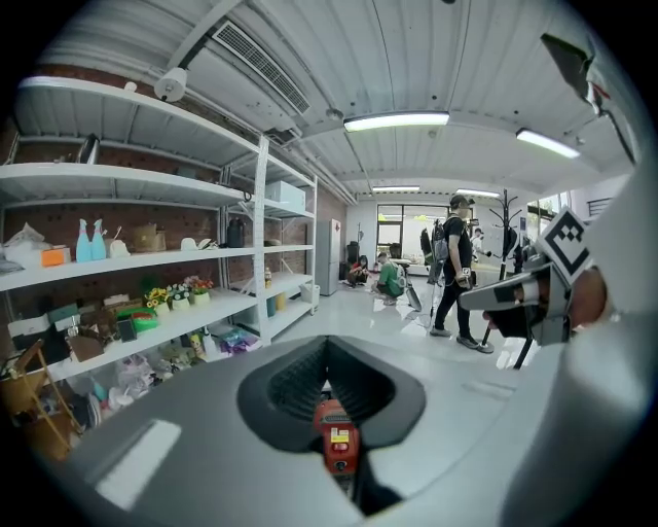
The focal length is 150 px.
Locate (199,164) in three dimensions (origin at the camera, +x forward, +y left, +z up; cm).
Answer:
(102.6, 115.6, 93.1)

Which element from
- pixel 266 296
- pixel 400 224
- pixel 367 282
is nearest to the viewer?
pixel 266 296

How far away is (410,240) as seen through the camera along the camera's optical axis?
4755 millimetres

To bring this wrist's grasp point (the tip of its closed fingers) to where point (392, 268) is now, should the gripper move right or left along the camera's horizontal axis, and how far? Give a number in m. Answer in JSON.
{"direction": "right", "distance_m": 1.034}

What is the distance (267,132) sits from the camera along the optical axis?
1581 millimetres

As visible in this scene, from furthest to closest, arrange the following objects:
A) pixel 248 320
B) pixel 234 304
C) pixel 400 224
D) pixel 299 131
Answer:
1. pixel 400 224
2. pixel 299 131
3. pixel 248 320
4. pixel 234 304

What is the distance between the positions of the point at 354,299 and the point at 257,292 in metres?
2.031

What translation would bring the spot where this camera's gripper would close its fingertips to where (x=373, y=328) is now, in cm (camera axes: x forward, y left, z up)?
(170.9, -56.3, -71.8)

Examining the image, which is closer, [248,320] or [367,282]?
[248,320]

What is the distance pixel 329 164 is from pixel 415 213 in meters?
3.251

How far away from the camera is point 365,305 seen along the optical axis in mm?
2578

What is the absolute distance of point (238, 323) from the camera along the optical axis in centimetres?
152.6

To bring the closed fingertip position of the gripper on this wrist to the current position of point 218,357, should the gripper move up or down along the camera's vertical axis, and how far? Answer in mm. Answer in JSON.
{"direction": "down", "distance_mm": 636}

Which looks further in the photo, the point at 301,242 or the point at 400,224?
the point at 400,224

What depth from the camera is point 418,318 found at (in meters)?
2.025

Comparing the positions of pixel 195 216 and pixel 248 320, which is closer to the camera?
pixel 195 216

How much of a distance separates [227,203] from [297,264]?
5.964 feet

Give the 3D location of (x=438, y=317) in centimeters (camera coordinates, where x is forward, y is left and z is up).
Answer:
(152.7, -127.2, -58.3)

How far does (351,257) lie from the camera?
17.713 ft

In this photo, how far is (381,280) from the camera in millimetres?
2442

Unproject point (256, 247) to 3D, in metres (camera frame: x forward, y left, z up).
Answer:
(1.129, 0.544, 0.147)

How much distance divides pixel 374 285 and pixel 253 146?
2497mm

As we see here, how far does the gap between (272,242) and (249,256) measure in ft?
2.076

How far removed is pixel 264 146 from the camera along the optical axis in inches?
40.98

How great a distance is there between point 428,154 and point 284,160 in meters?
2.600

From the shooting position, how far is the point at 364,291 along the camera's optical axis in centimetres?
329.8

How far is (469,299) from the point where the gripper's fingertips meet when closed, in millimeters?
183
